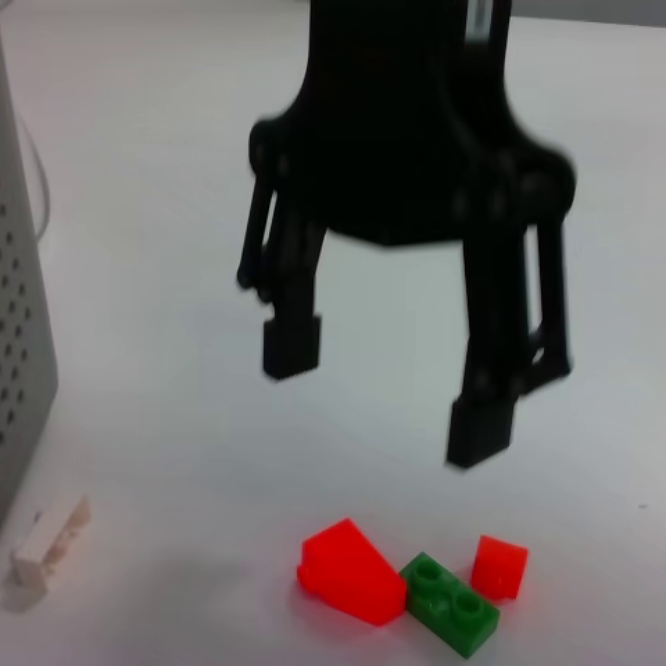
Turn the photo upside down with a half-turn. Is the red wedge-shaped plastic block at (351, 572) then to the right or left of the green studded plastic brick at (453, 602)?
right
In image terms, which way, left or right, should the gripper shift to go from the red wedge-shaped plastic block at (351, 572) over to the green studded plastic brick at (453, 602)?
right
